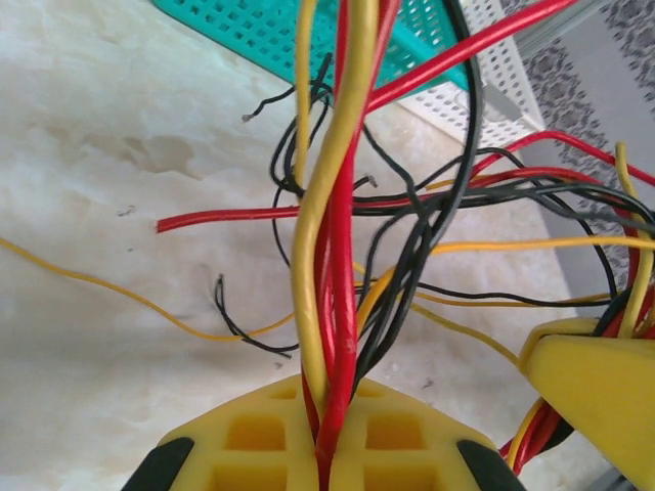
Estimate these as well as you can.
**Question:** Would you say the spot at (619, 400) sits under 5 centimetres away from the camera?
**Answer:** nope

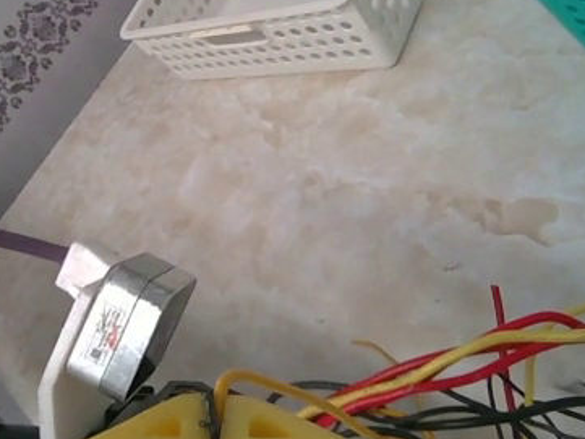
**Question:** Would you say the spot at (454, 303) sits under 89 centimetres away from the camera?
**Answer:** yep

